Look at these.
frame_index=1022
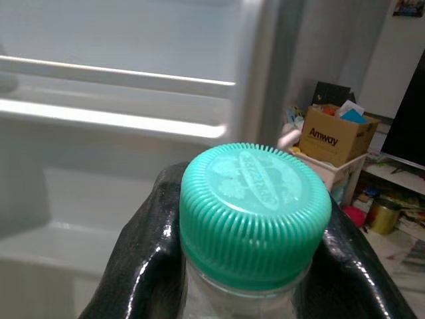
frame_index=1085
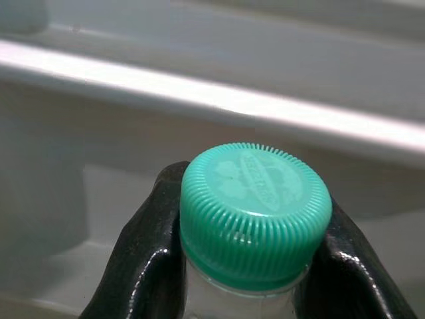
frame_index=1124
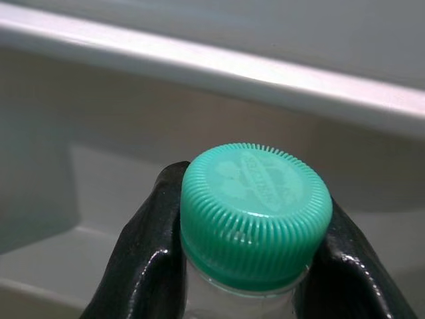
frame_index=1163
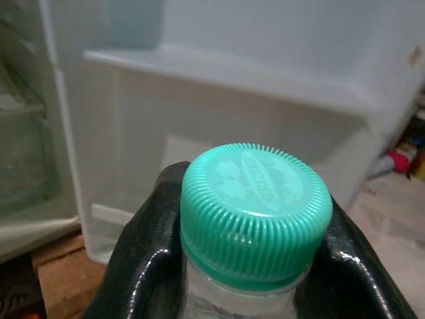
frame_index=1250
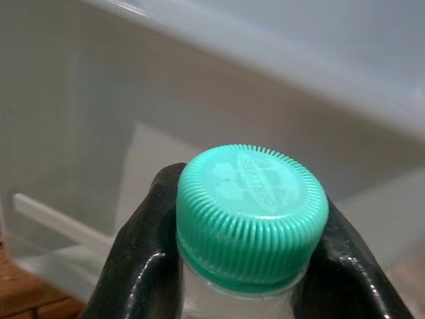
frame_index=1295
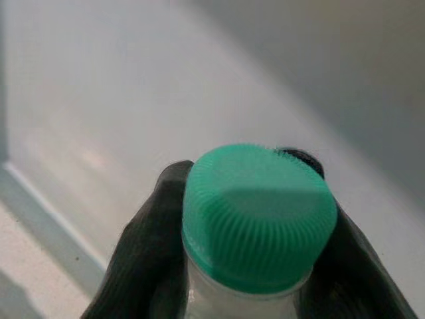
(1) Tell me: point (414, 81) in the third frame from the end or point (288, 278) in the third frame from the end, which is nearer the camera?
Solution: Going with point (288, 278) in the third frame from the end.
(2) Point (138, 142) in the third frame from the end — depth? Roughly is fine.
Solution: Maybe 390 mm.
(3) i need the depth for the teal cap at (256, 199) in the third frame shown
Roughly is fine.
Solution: It's about 58 mm away.
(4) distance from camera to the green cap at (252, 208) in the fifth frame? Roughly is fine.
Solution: Its depth is about 57 mm.
